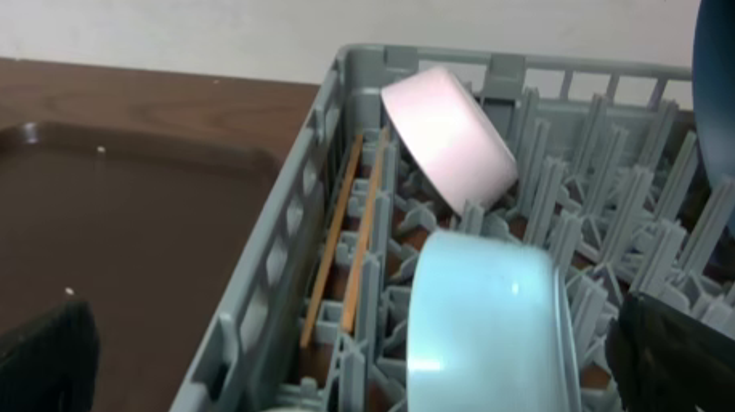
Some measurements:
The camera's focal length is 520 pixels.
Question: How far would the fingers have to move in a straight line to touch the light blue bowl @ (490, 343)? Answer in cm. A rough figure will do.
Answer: 10

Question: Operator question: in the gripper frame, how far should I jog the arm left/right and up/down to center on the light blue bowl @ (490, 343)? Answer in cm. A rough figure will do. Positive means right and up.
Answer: (5, -6)

